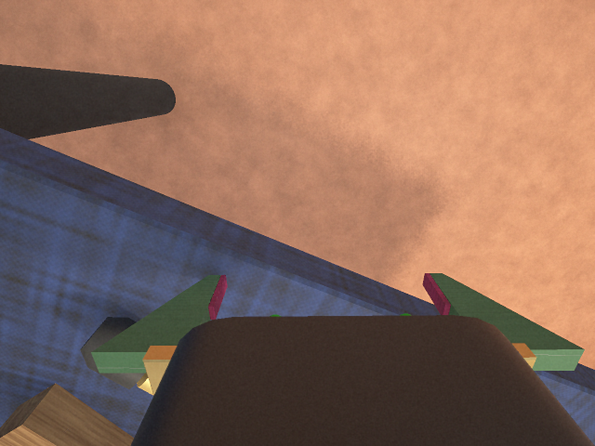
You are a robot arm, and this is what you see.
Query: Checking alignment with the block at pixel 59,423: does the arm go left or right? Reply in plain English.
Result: Left, judging by the image.
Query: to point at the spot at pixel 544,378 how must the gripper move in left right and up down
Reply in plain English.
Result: 12.2 cm right and 6.9 cm down to line up with the spot at pixel 544,378.
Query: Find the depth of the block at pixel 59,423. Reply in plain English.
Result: The block at pixel 59,423 sits about 15.1 cm away.
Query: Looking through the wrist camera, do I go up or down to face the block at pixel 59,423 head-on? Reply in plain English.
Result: The gripper should go down.
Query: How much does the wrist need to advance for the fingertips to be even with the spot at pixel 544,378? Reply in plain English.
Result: Approximately 0.6 cm.
